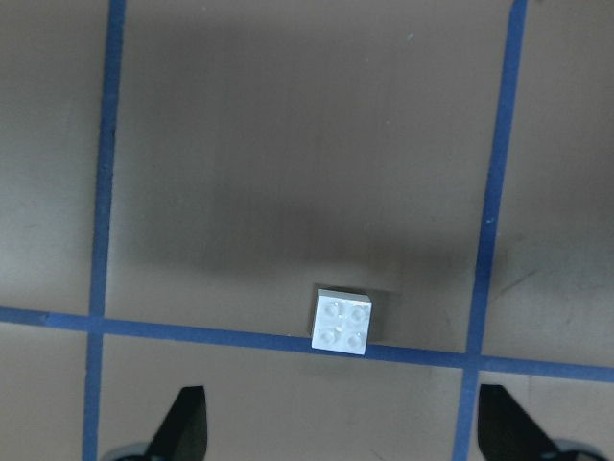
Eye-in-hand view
1. How far off is point (421,424) from whoever took this picture, in inches?
approx. 11.4 inches
2. Distance of point (41,23) from the lens, in inches?
approx. 10.3 inches
3. In three-dimensional space, how far apart are point (78,112) and point (191,205), in inches?
approx. 3.4 inches
4. Depth estimate for point (153,58), please. (in inches)
approx. 10.4 inches
5. What's the range from the camera to point (433,414), in inches?
approx. 11.3 inches
